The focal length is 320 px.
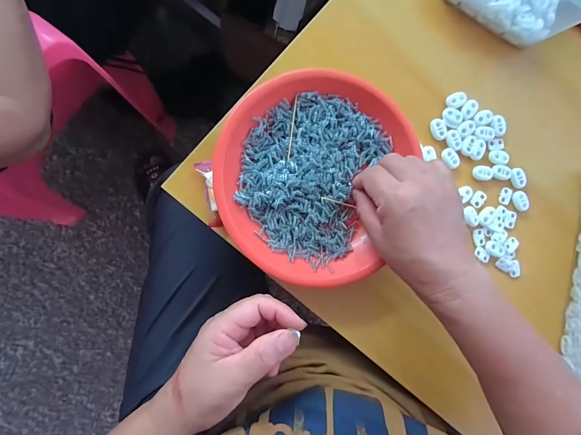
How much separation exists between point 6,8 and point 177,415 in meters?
0.342

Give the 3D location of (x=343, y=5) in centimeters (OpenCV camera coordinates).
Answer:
(5.4, -21.7, 32.3)

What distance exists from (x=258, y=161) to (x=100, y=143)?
658mm

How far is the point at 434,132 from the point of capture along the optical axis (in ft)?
1.084

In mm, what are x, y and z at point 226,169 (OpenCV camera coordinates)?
(-56, -43, 279)

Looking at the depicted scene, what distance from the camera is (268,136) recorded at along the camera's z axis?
29.7cm

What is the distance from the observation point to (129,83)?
1.741ft

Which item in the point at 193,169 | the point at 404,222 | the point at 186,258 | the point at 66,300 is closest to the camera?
the point at 404,222

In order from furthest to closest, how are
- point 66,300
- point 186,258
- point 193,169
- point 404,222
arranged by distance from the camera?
point 66,300 > point 186,258 > point 193,169 > point 404,222

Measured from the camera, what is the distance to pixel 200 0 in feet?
2.184

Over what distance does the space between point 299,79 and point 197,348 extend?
0.243m

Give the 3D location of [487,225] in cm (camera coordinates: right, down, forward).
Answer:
(21.2, 0.9, 33.9)

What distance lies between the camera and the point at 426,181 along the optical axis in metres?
0.249

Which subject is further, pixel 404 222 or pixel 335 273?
pixel 335 273

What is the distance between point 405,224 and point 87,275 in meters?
0.810

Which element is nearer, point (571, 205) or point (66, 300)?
point (571, 205)

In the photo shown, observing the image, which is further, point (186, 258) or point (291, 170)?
point (186, 258)

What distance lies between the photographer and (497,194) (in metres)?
0.347

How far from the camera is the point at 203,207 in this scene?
289mm

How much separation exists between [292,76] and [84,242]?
0.731 meters

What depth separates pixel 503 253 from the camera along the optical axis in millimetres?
341

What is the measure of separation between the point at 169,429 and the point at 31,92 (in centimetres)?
29.6

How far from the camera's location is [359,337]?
1.083 ft
